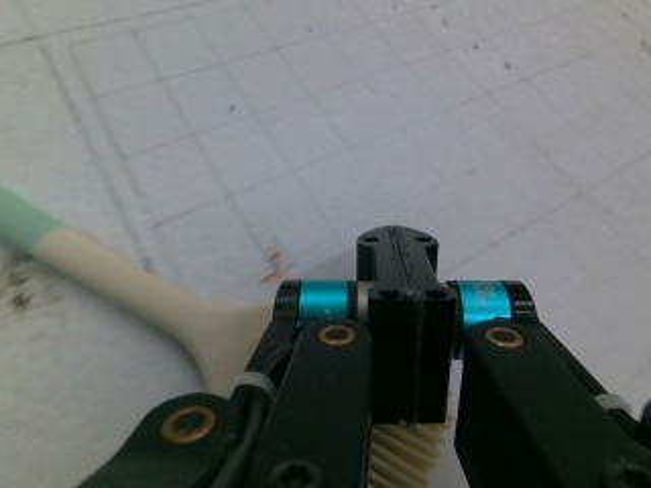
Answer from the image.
Prompt: Which one is deeper in the image, the surface at 66,29 or the surface at 1,334?
Response: the surface at 66,29

Prompt: In three-dimensional space, how far apart are the brush at 102,269 and the surface at 550,104?
Response: 15.6 cm

Prompt: The brush at 102,269 and the surface at 550,104: which one is nearer to the camera?
Response: the brush at 102,269

Prompt: Estimate the extra distance from the camera to the surface at 104,373 compared with the surface at 529,367.
Response: 3.8 cm

